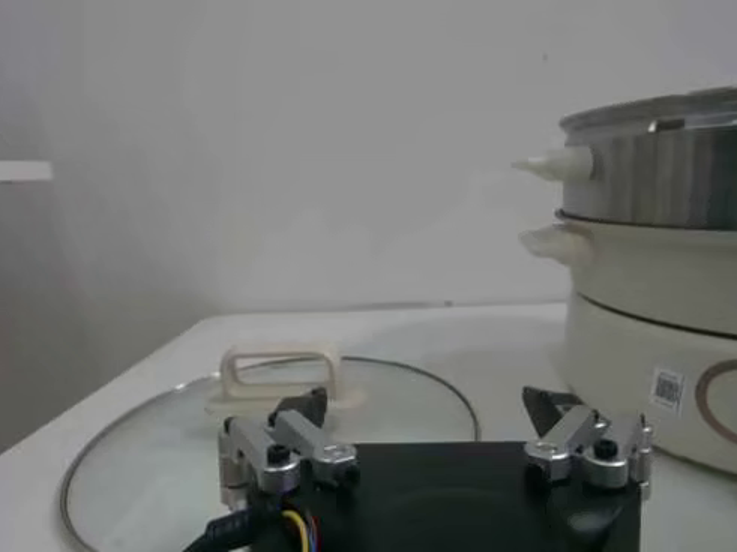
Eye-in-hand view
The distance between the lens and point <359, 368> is 19.9in.
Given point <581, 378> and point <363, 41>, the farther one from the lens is point <363, 41>.
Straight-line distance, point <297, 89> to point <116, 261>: 15.2in.
